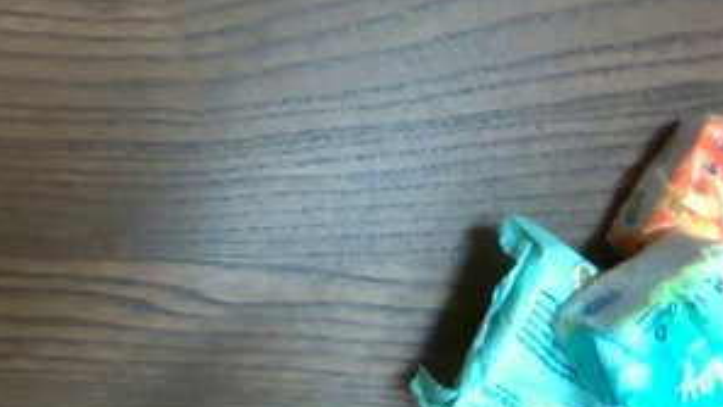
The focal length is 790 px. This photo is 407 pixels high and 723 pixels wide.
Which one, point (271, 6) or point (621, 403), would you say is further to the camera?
point (271, 6)

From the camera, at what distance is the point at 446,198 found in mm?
281

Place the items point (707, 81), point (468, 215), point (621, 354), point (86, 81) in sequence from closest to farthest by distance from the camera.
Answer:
point (621, 354), point (86, 81), point (468, 215), point (707, 81)

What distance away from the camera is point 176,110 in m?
0.263

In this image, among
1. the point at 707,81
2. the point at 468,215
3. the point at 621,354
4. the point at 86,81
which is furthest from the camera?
the point at 707,81

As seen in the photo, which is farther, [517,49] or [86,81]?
[517,49]

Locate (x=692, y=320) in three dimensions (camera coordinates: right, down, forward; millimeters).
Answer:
(91, 33, 237)

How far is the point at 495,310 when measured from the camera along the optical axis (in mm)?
248

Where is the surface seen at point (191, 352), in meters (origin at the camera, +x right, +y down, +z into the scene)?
(-0.058, 0.050, 0.260)

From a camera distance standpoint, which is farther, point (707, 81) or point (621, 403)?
point (707, 81)

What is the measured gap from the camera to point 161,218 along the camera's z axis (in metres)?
0.260

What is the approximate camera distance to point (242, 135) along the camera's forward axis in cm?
26.7

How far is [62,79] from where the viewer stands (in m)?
0.255

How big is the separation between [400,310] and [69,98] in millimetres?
133

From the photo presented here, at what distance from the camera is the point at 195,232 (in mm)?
262

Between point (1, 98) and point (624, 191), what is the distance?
0.217m

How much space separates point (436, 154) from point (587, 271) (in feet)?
0.207

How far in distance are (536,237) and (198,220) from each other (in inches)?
4.24

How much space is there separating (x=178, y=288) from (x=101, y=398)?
0.045 m

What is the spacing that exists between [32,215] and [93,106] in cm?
4.2

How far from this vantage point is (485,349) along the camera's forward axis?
0.801ft

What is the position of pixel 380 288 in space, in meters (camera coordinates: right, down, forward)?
(0.006, 0.029, 0.275)

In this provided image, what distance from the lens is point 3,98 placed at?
25.0 centimetres
